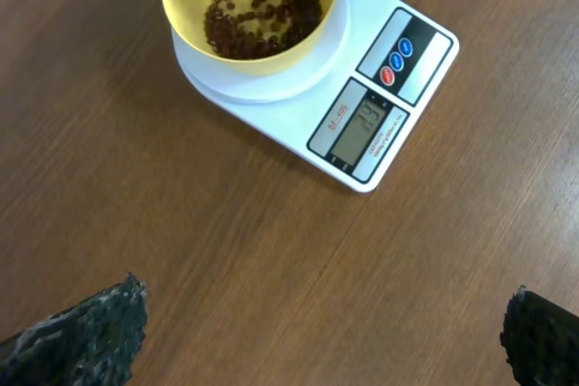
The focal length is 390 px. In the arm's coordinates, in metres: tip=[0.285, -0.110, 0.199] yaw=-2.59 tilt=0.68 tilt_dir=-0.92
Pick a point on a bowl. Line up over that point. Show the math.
Bowl: at (187, 8)
Spot straight below the gripper: (350, 274)
Offset right in the image ≈ -0.116 m
Offset up in the image ≈ 0.186 m
Image right, in the arm's axes = (cos(yaw), sin(yaw)) = (cos(-2.59), sin(-2.59)) = (-0.852, -0.524)
Image up, in the arm's axes = (-sin(yaw), cos(yaw)) = (0.524, -0.852)
Move = offset right * image right + offset up * image up = -0.116 * (-0.852, -0.524) + 0.186 * (0.524, -0.852) = (0.196, -0.098) m
Goal = tip + move = (0.285, -0.110) + (0.196, -0.098) = (0.481, -0.208) m
Length of the move = sqrt(0.196^2 + (-0.098)^2) = 0.219 m
Lined up already (within 0.02 m)? 0.219 >= 0.02, so no
